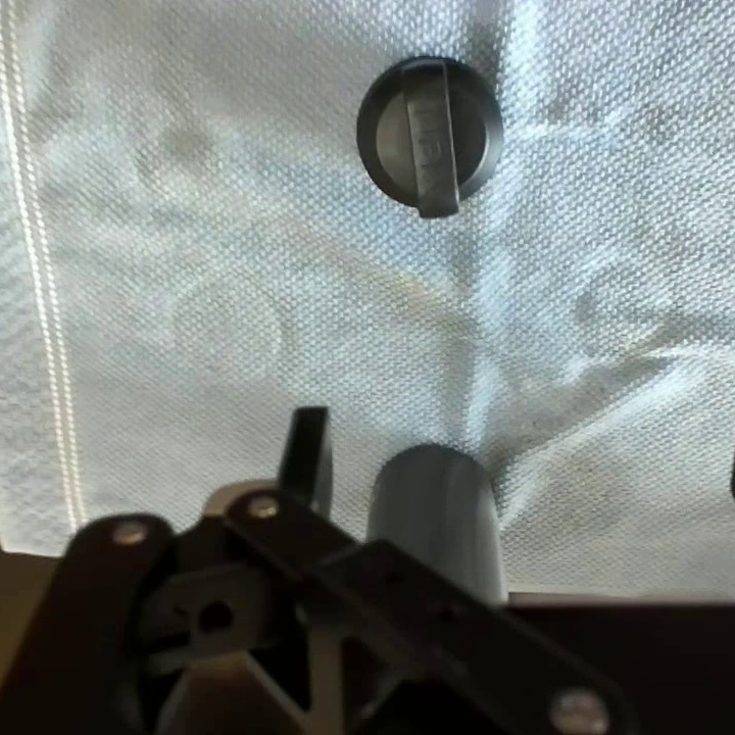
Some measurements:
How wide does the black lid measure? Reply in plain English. About 7.4 cm across.
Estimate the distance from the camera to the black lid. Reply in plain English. It's about 34.7 cm away.
